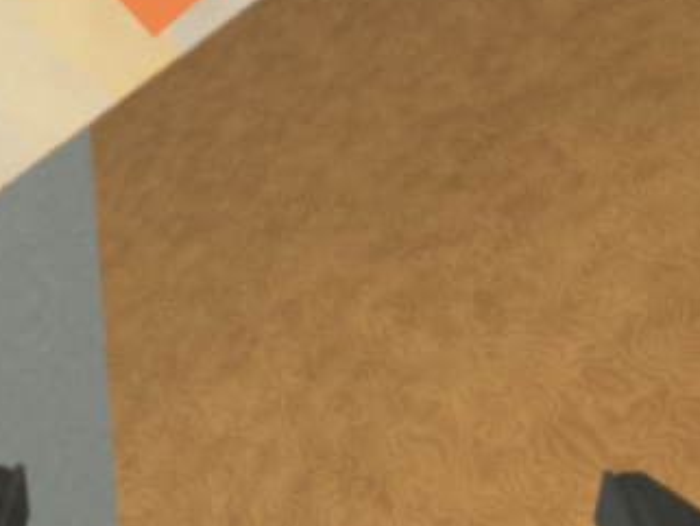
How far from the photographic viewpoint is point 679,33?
1.817 feet

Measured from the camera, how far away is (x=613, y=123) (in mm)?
532

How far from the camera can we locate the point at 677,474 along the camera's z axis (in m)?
0.379

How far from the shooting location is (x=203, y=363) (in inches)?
22.65

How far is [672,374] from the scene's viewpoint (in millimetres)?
409

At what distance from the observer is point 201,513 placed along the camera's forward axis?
1.610 feet

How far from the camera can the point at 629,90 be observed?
54.3 cm

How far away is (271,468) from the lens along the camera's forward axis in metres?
0.488
